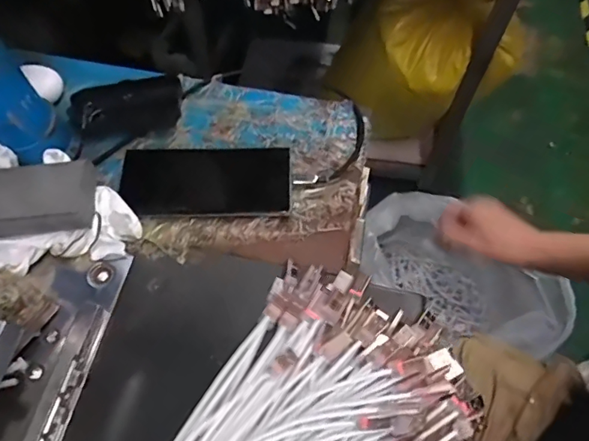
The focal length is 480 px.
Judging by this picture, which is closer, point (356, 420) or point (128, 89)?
point (356, 420)

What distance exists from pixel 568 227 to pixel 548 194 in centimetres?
13.1

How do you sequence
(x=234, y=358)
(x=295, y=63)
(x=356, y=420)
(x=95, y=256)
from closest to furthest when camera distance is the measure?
(x=356, y=420), (x=234, y=358), (x=95, y=256), (x=295, y=63)

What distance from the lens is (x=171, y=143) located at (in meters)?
0.48

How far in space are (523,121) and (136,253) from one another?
4.573ft

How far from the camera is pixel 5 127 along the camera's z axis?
403 mm

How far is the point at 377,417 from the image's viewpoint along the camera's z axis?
1.111 ft

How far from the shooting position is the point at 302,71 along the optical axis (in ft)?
5.00

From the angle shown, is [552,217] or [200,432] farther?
[552,217]

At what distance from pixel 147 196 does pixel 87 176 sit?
232 mm

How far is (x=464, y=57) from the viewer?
914 mm

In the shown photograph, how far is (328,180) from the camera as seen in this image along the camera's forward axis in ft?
1.48

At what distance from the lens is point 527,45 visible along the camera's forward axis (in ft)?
5.02

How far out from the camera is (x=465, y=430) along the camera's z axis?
14.44 inches

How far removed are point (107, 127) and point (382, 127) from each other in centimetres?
90.1

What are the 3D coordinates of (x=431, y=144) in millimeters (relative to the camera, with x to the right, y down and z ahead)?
(365, -202, 1268)

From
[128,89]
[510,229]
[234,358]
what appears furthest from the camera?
[510,229]

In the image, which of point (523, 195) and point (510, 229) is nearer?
point (510, 229)

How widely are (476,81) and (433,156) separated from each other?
244 millimetres

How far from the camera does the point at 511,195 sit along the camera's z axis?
1.37 m

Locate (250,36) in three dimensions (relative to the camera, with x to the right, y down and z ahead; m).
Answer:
(-0.136, -0.566, 1.466)

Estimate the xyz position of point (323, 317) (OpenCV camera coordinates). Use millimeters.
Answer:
(23, 78, 379)

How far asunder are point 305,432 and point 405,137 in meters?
1.05
